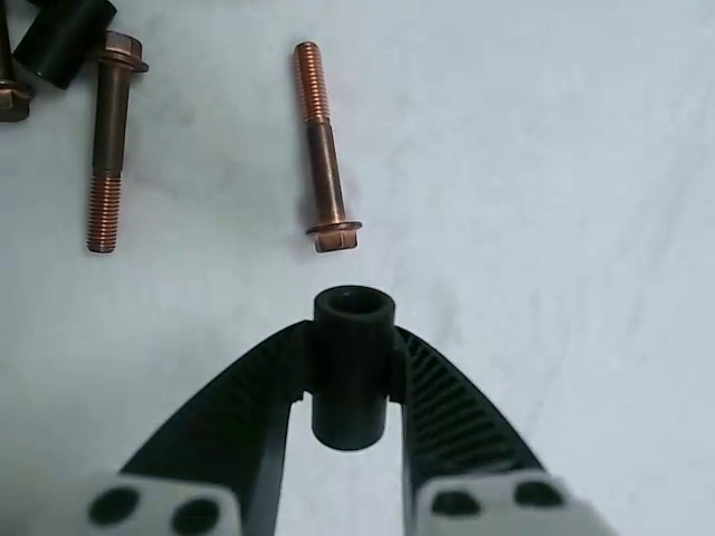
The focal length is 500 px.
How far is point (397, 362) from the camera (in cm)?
12.9
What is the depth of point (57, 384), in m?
0.187
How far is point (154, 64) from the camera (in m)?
0.182
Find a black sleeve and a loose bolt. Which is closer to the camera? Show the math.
Black sleeve: pixel (352, 391), depth ≈ 12.8 cm
Loose bolt: pixel (324, 145), depth ≈ 18.0 cm
Compare the depths: 12.8 < 18.0
Closer: black sleeve
